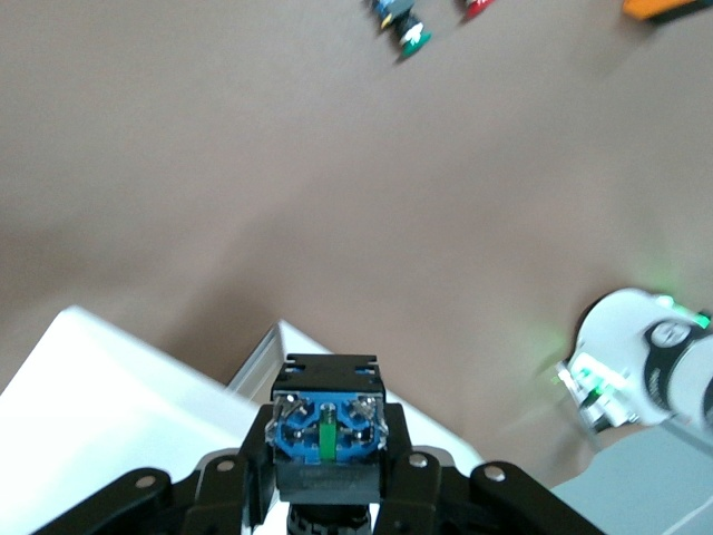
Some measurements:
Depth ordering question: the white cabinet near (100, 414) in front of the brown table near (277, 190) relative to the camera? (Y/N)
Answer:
Y.
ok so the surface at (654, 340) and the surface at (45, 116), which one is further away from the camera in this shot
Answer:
The surface at (654, 340).
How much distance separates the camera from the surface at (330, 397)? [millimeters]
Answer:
126 millimeters.
